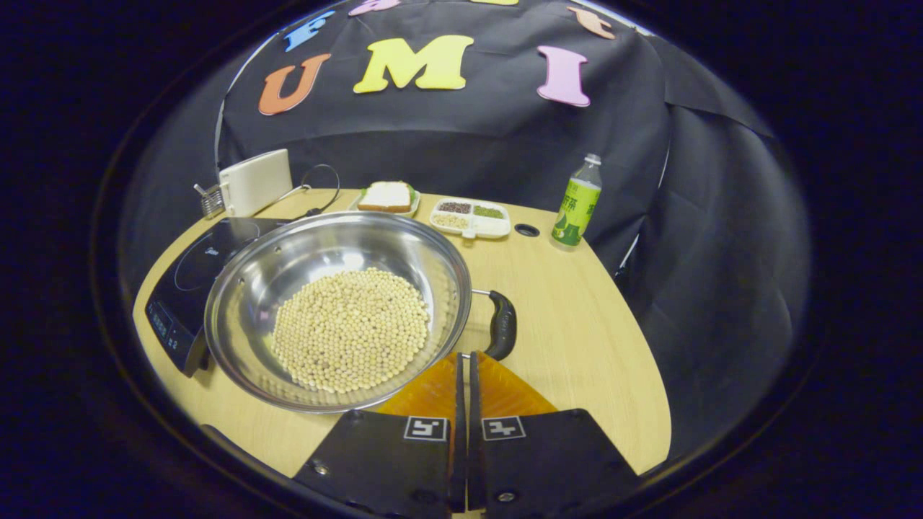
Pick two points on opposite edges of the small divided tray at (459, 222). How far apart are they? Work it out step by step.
Physical size ≈ 16.2 cm
Edges: (429, 214), (510, 222)
Apparent size = √((510 − 429)² + (222 − 214)²) = 81 px
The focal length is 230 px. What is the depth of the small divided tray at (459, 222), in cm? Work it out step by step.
Distance from the camera = focal length × physical size / apparent size = 230 × 16.2 / 81 = 46.0 cm
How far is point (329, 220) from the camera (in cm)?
26.2
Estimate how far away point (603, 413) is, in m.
0.15
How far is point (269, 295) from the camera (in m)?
0.20
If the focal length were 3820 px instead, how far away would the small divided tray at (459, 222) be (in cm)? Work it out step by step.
Distance from the camera = focal length × physical size / apparent size = 3820 × 16.2 / 81 = 764.0 cm
